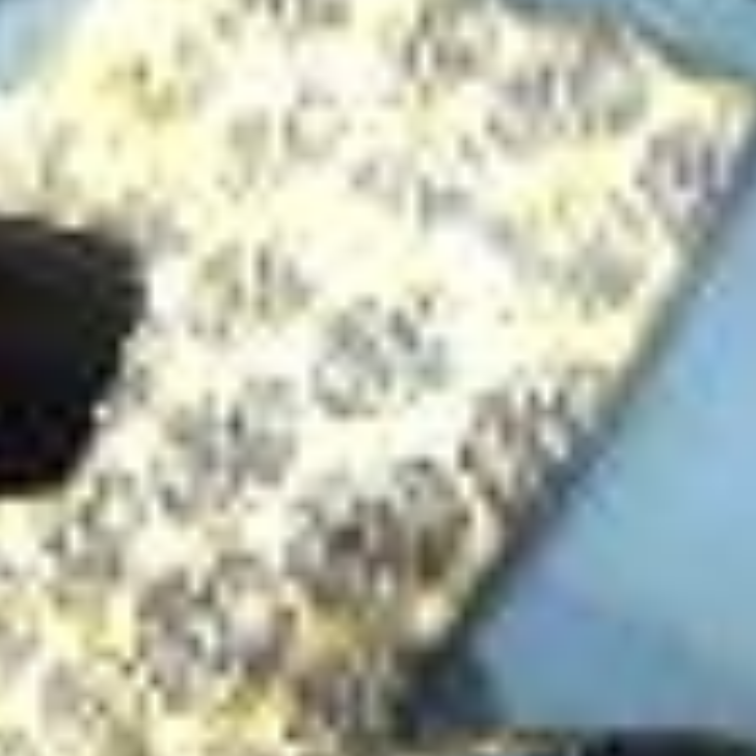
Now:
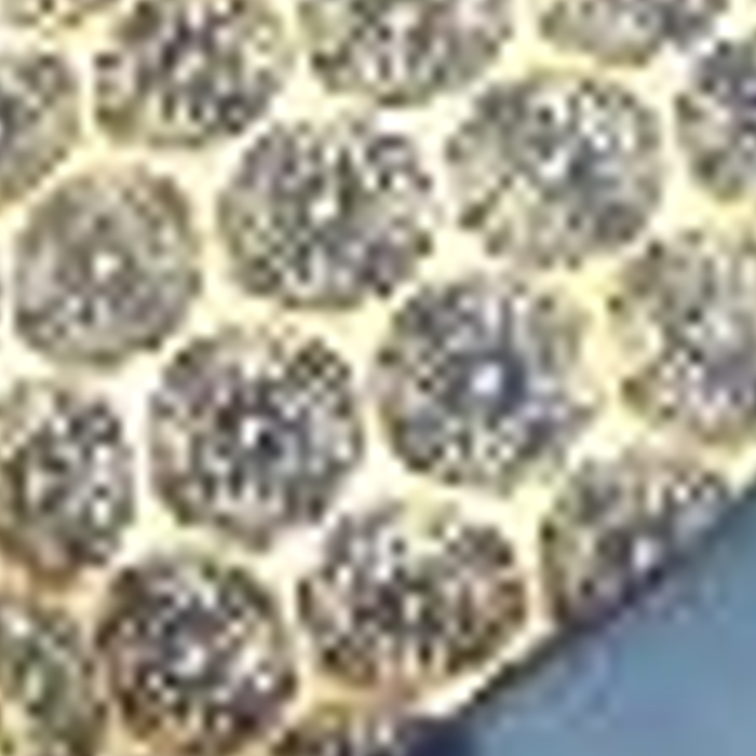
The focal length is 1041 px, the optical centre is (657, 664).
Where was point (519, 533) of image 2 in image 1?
[444, 453]
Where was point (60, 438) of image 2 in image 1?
[90, 505]
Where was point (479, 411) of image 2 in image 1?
[390, 373]
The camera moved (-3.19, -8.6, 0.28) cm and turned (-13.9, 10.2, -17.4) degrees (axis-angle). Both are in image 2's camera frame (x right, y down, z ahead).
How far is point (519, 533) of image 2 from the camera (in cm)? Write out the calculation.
In image 1: (444, 453)
Lens distortion: small
Corrected for the turn = (444, 453) rotated by (13.9, -10.2, 17.4) degrees = (341, 59)
Parallax in y = 59 - 533 = -474 px
Pixels from centre = 59 - 664 = -605 px
Depth = (focal length * move down - pixels from centre * move ahead) / parallax = (1041 * (-8.6) - (-605) * 0.28) / (-474) = (-8952.6 - (-169.4)) / (-474) = -8783.2 / (-474) = 18.5 cm
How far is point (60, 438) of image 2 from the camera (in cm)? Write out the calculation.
In image 1: (90, 505)
Lens distortion: too large to triangulate
Depth: about 17.8 cm
